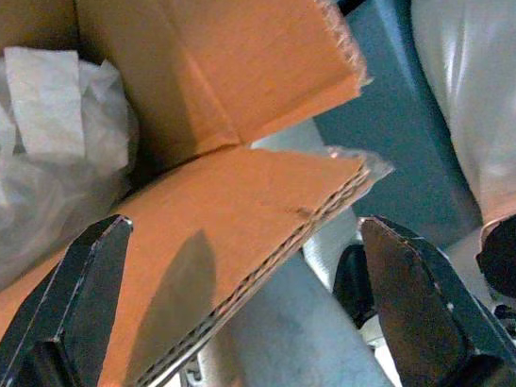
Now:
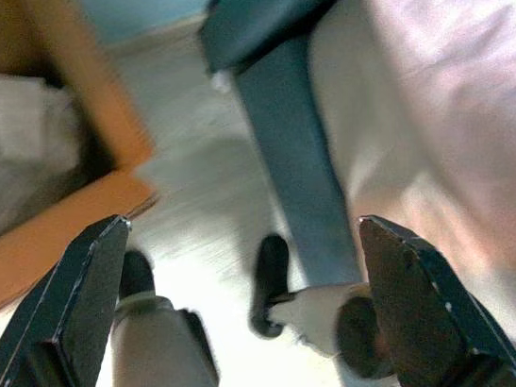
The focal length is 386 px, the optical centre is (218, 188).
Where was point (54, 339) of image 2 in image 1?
on the gripper
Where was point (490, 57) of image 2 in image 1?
out of view
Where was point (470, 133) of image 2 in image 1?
out of view
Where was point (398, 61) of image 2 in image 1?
out of view
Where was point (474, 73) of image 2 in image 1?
out of view
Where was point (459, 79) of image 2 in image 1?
out of view
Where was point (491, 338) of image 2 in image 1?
on the gripper
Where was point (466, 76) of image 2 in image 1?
out of view
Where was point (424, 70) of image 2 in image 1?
out of view
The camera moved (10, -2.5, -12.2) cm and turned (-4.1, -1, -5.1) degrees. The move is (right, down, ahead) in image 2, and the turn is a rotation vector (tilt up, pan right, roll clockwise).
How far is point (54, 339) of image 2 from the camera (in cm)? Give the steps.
Same point in image 1: it moves with the camera, so can't triangulate
Estimated depth ≈ 6.5 cm
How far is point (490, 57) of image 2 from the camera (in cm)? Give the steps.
Same point in image 1: out of view, so can't triangulate
Estimated depth ≈ 31.1 cm
